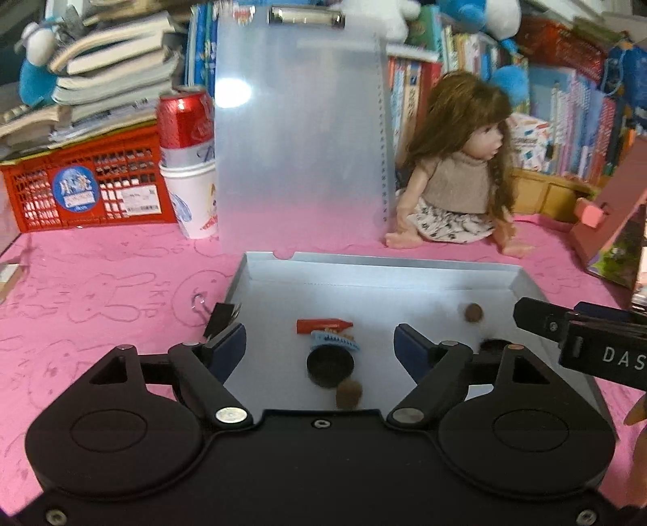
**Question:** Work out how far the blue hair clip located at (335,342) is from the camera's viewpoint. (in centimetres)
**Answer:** 22.1

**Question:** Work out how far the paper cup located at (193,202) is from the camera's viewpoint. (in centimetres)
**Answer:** 33.0

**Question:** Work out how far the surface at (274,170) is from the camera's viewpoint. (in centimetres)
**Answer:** 34.7

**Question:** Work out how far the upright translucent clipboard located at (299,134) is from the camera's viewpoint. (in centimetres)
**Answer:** 34.6

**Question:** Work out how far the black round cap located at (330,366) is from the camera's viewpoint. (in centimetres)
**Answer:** 20.6

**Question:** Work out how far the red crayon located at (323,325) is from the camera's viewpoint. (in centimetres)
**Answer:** 24.3

